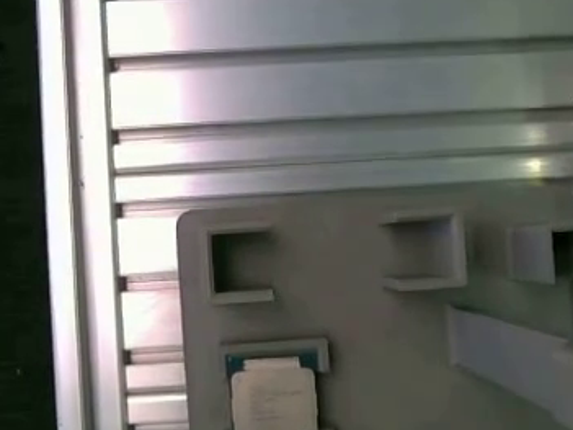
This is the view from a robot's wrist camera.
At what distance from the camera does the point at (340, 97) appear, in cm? The camera is 36.0 centimeters from the point at (340, 97).
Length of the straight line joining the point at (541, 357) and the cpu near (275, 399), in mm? That's roughly 136 millimeters.
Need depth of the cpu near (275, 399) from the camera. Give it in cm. Roughly 32.9 centimeters.
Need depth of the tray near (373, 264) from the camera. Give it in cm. Somewhere near 35.2 centimeters.
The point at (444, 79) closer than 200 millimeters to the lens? no
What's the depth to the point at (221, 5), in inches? The camera is 14.0 inches from the point at (221, 5).
